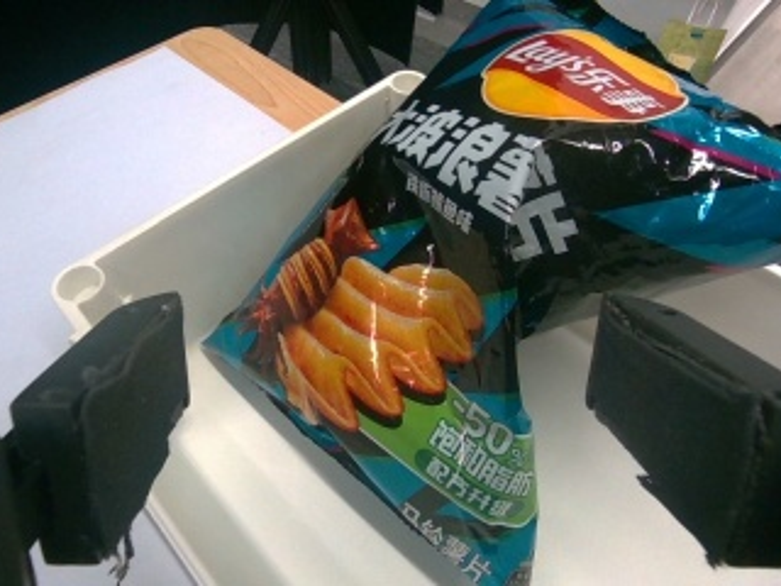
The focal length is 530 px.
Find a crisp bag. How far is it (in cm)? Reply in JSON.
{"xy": [565, 177], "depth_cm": 14.8}
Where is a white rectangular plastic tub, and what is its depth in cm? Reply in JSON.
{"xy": [267, 518], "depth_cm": 21.6}
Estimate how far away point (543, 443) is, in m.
0.232
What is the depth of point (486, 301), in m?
0.154
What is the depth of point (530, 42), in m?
0.180
